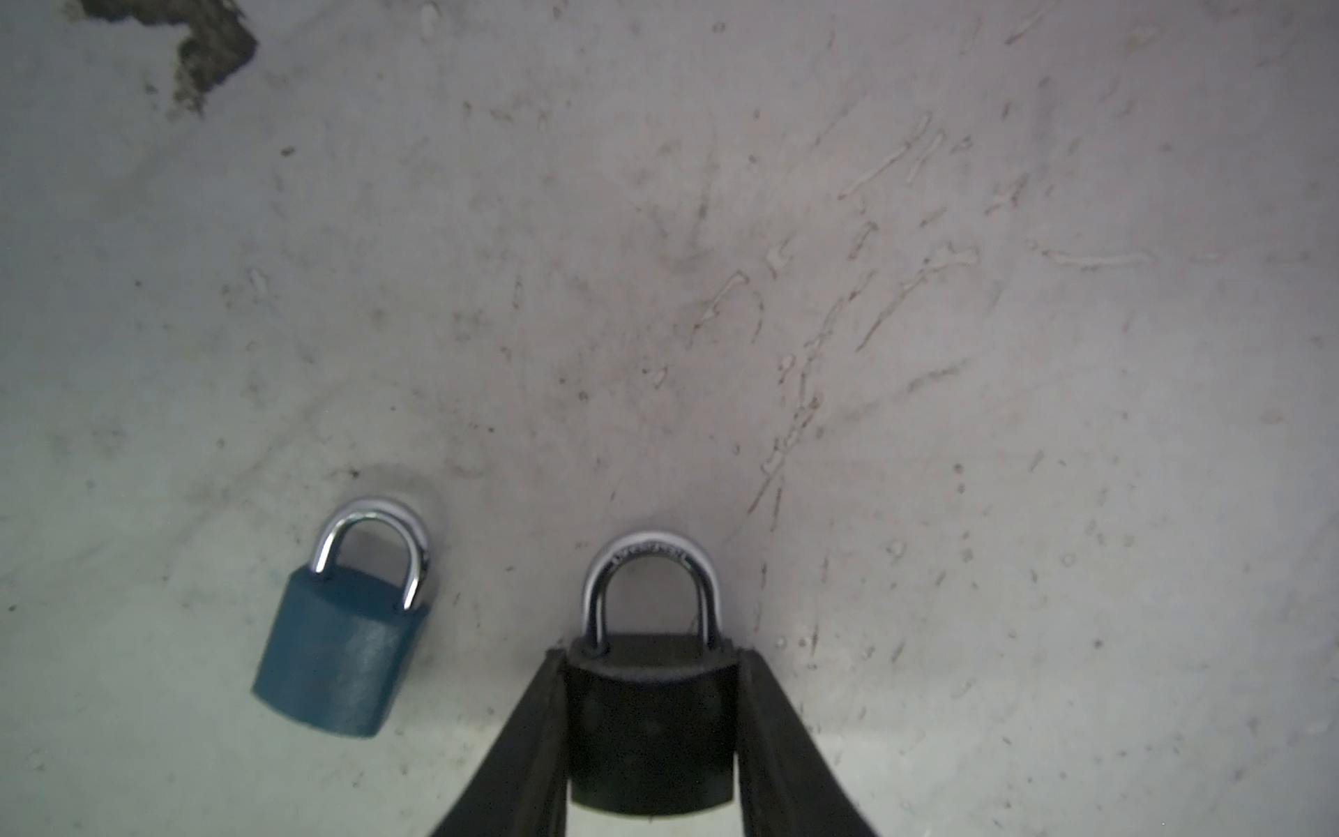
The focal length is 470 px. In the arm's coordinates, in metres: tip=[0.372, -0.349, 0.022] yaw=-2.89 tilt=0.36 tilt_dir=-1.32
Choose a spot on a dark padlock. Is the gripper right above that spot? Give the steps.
Dark padlock: pixel (653, 687)
Spot straight below the gripper: (653, 684)
Offset right in the image ≈ 0.000 m
Offset up in the image ≈ 0.007 m
Image right, in the arm's axes = (cos(yaw), sin(yaw)) = (cos(-2.89), sin(-2.89)) = (-0.969, -0.249)
Image up, in the arm's axes = (-sin(yaw), cos(yaw)) = (0.249, -0.969)
Move = offset right × image right + offset up × image up = 0.000 × (-0.969, -0.249) + 0.007 × (0.249, -0.969) = (0.002, -0.007) m
Goal = tip + move = (0.372, -0.349) + (0.002, -0.007) = (0.374, -0.356) m
Distance to move = √(0.002² + (-0.007)²) = 0.007 m
Lined up (within 0.02 m)? 0.007 < 0.02, so yes
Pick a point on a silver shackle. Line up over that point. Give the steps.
Silver shackle: pixel (383, 510)
Spot straight below the gripper: (653, 684)
Offset right in the image ≈ -0.051 m
Offset up in the image ≈ 0.034 m
Image right, in the arm's axes = (cos(yaw), sin(yaw)) = (cos(-2.89), sin(-2.89)) = (-0.969, -0.249)
Image up, in the arm's axes = (-sin(yaw), cos(yaw)) = (0.249, -0.969)
Move = offset right × image right + offset up × image up = -0.051 × (-0.969, -0.249) + 0.034 × (0.249, -0.969) = (0.058, -0.020) m
Goal = tip + move = (0.372, -0.349) + (0.058, -0.020) = (0.430, -0.369) m
Distance to move = √(0.058² + (-0.020)²) = 0.061 m
Lined up before the move (within 0.02 m)? 0.061 ≥ 0.02, so no
